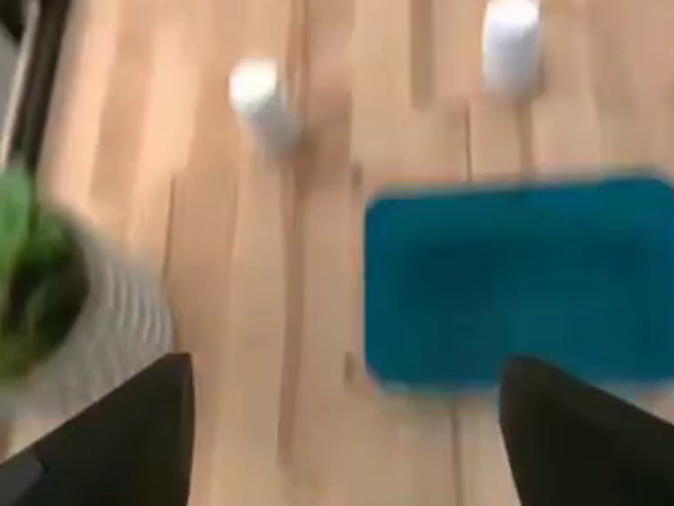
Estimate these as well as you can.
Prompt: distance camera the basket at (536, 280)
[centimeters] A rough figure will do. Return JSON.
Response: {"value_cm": 50}

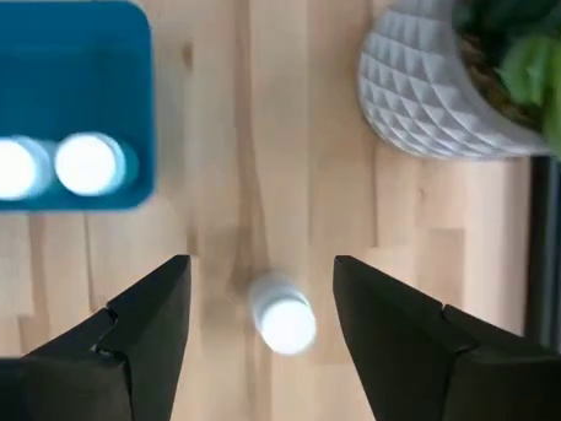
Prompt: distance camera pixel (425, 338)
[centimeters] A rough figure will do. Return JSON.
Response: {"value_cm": 7}

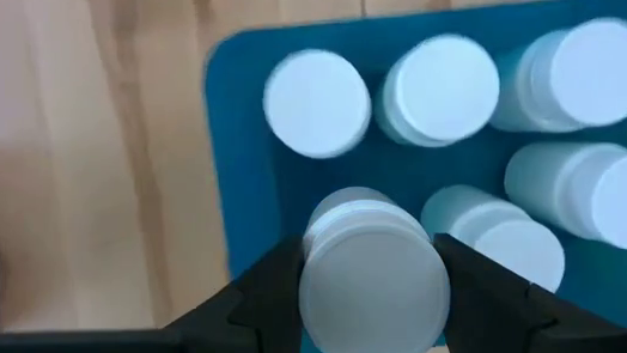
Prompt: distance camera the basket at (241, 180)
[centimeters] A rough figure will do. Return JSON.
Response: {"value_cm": 16}

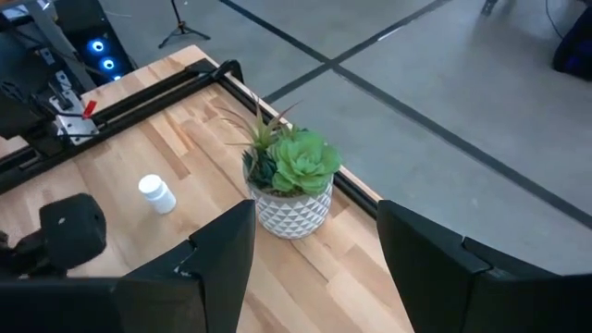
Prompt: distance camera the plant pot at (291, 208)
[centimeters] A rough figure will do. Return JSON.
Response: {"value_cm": 41}

